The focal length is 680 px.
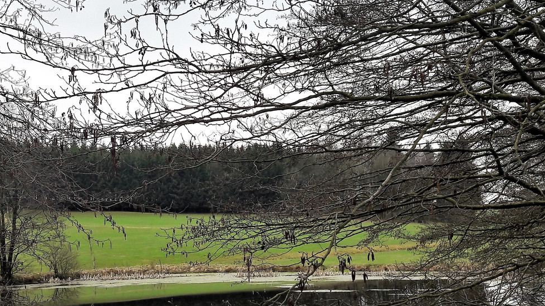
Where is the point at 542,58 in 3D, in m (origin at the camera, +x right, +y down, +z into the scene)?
(1.93, -0.67, 5.33)

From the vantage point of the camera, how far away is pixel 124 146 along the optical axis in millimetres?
4419

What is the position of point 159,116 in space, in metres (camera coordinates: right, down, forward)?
(-0.74, -0.24, 4.41)

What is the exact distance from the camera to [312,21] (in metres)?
5.77

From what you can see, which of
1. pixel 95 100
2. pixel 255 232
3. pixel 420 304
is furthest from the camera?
pixel 420 304

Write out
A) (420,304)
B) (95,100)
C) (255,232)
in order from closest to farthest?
(95,100) < (255,232) < (420,304)

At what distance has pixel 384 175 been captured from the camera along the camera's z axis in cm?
627

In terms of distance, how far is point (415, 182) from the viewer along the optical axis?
6.54 metres

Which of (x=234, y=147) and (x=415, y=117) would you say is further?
(x=415, y=117)

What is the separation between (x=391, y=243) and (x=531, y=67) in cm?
2434

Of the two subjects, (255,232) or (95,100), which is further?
(255,232)

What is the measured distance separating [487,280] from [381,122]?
1.40 metres

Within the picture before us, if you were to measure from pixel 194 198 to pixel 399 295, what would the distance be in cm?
248

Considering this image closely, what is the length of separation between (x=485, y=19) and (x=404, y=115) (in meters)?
1.00

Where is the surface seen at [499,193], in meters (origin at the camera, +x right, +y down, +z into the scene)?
(1.67, 0.31, 5.35)

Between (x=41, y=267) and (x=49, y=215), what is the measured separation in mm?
22178

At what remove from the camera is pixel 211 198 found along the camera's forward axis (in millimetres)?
6075

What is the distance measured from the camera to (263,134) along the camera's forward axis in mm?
4856

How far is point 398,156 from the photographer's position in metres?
6.94

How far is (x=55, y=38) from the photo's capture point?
19.3 ft

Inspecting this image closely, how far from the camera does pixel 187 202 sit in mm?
5721

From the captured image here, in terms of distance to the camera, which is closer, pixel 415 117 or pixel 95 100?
pixel 95 100

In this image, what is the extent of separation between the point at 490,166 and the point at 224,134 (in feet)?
6.34
